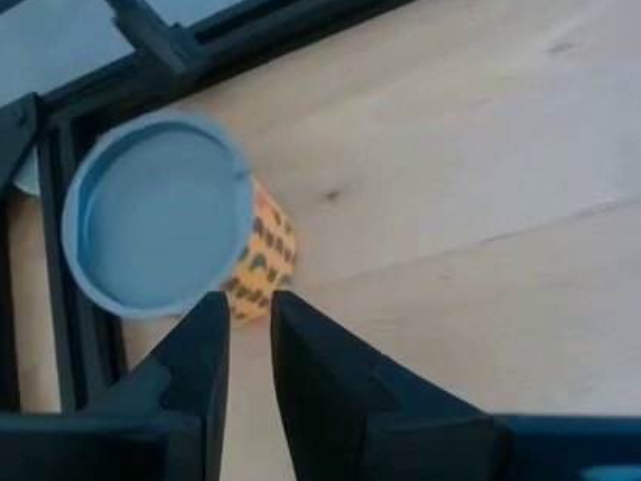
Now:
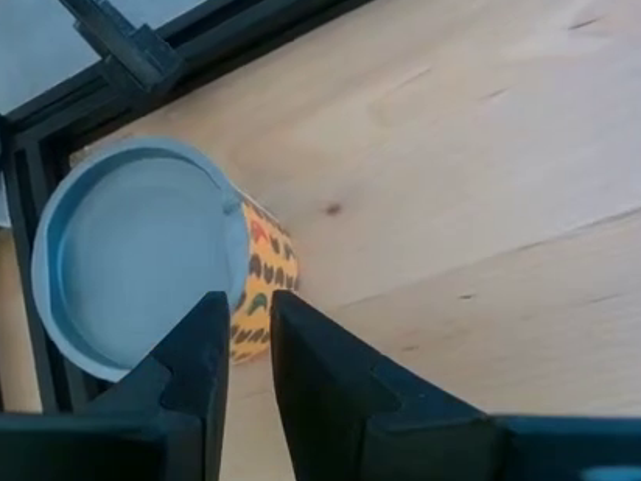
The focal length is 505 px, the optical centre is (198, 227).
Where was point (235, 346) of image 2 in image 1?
[236, 305]
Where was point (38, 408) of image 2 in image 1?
[50, 361]
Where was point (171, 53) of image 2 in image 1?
[199, 49]
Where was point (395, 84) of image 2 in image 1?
[395, 89]
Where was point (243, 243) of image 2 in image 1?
[249, 206]
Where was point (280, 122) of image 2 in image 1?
[290, 117]
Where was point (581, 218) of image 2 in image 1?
[549, 214]
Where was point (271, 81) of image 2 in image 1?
[285, 81]
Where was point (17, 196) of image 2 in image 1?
[48, 168]
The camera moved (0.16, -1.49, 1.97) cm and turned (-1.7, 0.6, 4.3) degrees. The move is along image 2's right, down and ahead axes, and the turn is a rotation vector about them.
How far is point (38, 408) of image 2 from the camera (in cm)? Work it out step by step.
Match in image 1: (50, 361)
Lens distortion: small
Without the rotation = (50, 361) rotated by (1.7, -0.6, -4.3) degrees = (55, 356)
Parallax in y = 356 - 408 = -52 px
Pixels from centre = 356 - 227 = 129 px
Depth = (focal length · move down - pixels from centre · move ahead) / parallax = (505 · (-1.49) - 129 · 1.97) / (-52) = (-752.45 - 254.13) / (-52) = -1006.58 / (-52) = 19.4 cm
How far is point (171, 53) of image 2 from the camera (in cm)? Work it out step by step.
Match in image 1: (199, 49)
Lens distortion: small
Without the rotation = (199, 49) rotated by (1.7, -0.6, -4.3) degrees = (180, 33)
Parallax in y = 33 - 53 = -20 px
Pixels from centre = 33 - 227 = -194 px
Depth = (focal length · move down - pixels from centre · move ahead) / parallax = (505 · (-1.49) - (-194) · 1.97) / (-20) = (-752.45 - (-382.18)) / (-20) = -370.27 / (-20) = 18.5 cm
